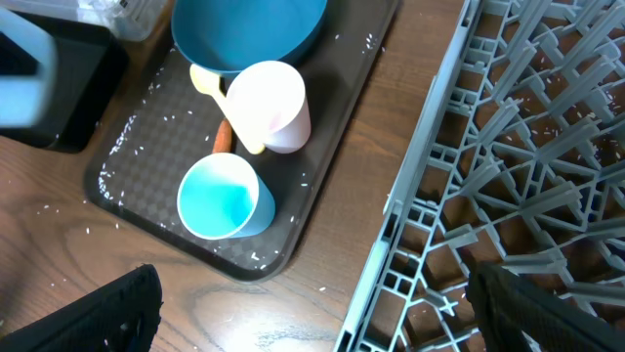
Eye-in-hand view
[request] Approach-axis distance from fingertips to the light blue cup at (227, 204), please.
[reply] roughly 22.5 cm
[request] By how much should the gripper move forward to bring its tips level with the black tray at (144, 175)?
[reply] roughly 28.8 cm
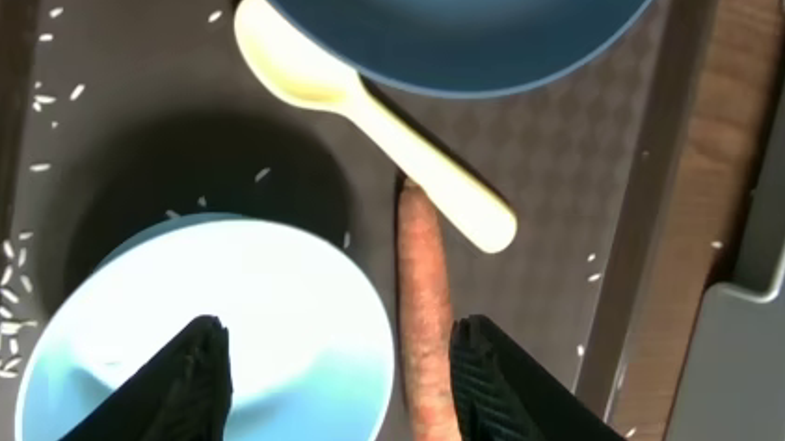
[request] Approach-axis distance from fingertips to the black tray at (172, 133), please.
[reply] roughly 12.4 cm
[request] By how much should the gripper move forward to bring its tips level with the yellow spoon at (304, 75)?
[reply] roughly 13.8 cm
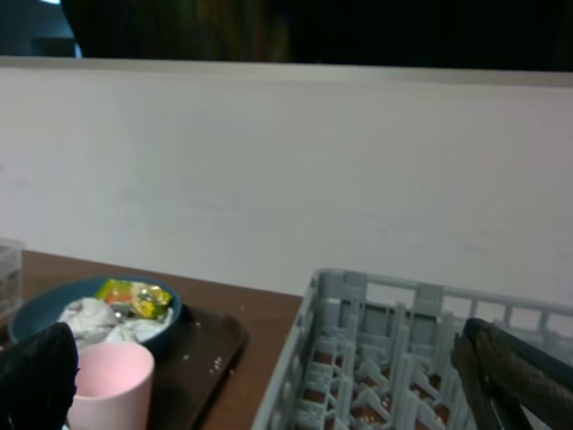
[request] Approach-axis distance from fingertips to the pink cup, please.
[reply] roughly 13.9 cm
